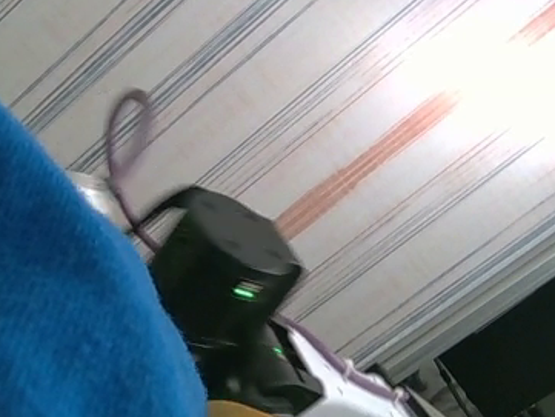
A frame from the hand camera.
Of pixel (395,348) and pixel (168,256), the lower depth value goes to pixel (168,256).
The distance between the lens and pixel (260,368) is 33.8 cm.
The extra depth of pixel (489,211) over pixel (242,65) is 13.2 cm.
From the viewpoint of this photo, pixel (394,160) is 76.9 cm away.
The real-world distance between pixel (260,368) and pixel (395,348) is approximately 55.7 cm.
